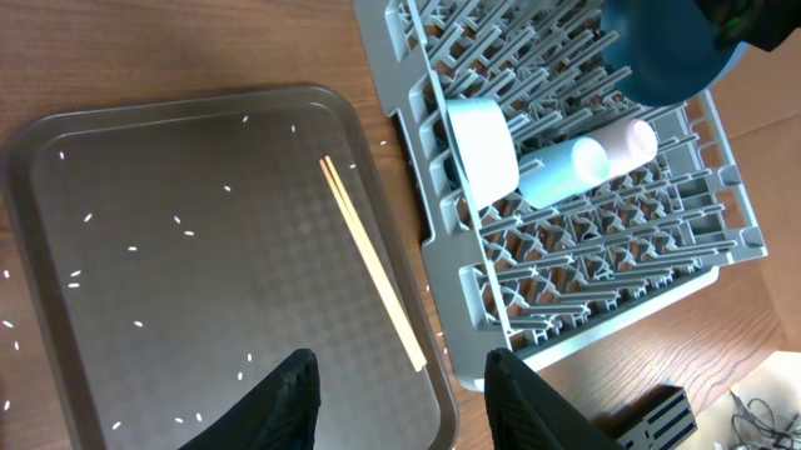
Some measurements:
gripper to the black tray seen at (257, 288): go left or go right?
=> left
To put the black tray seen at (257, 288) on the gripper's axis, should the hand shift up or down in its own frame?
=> down
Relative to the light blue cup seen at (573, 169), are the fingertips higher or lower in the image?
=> lower
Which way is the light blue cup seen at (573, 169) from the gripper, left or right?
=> right
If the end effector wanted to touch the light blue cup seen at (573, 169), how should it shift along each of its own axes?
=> right: 18.3 cm, down: 6.6 cm, forward: 34.9 cm
